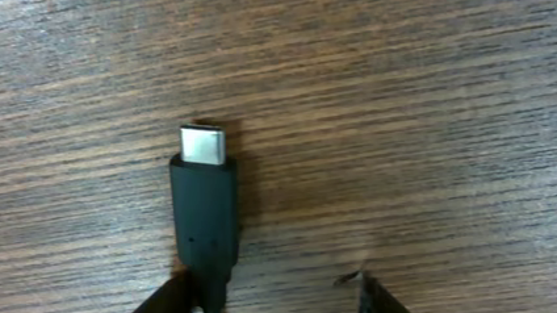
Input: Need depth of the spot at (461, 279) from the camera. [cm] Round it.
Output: 10 centimeters
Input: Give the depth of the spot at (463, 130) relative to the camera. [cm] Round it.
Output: 8 centimeters
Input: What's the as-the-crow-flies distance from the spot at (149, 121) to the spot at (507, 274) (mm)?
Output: 83 millimeters
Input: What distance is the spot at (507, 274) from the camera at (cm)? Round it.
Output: 10 centimeters
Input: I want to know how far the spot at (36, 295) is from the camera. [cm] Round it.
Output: 10 centimeters
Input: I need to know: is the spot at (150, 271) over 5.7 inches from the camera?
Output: no
